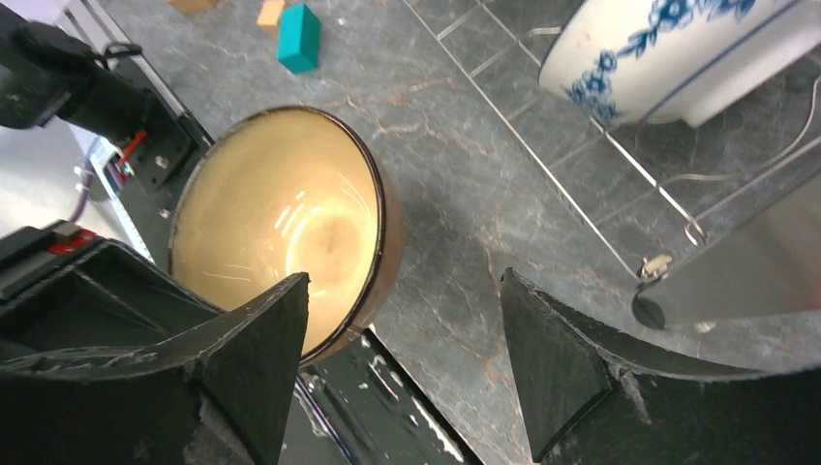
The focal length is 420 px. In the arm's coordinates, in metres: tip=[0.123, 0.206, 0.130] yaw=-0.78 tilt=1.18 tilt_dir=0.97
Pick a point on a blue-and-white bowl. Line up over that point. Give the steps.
Blue-and-white bowl: pixel (653, 60)
Where the gripper would land: (486, 307)
Error right in the picture ≈ 0.088 m
Error up in the picture ≈ 0.070 m
Picture right, in the arm's axes = (cos(yaw), sin(yaw)) = (cos(-0.78), sin(-0.78)) = (0.711, -0.703)
Picture up, in the arm's axes = (-sin(yaw), cos(yaw)) = (0.703, 0.711)
Move = error right × picture right + error up × picture up = 0.088 × (0.711, -0.703) + 0.070 × (0.703, 0.711) = (0.112, -0.012) m
Goal = tip + move = (0.123, 0.206) + (0.112, -0.012) = (0.235, 0.194) m
Length of the move = √(0.112² + (-0.012)²) = 0.113 m
Lined up already (within 0.02 m)? 0.113 ≥ 0.02, so no
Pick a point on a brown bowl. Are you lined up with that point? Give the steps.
Brown bowl: pixel (288, 208)
Where the gripper would land: (486, 307)
Error right in the picture ≈ -0.097 m
Error up in the picture ≈ 0.054 m
Picture right, in the arm's axes = (cos(yaw), sin(yaw)) = (cos(-0.78), sin(-0.78)) = (0.711, -0.703)
Picture up, in the arm's axes = (-sin(yaw), cos(yaw)) = (0.703, 0.711)
Move = error right × picture right + error up × picture up = -0.097 × (0.711, -0.703) + 0.054 × (0.703, 0.711) = (-0.031, 0.107) m
Goal = tip + move = (0.123, 0.206) + (-0.031, 0.107) = (0.092, 0.313) m
Length of the move = √((-0.031)² + 0.107²) = 0.111 m
Lined up (within 0.02 m)? 0.111 ≥ 0.02, so no
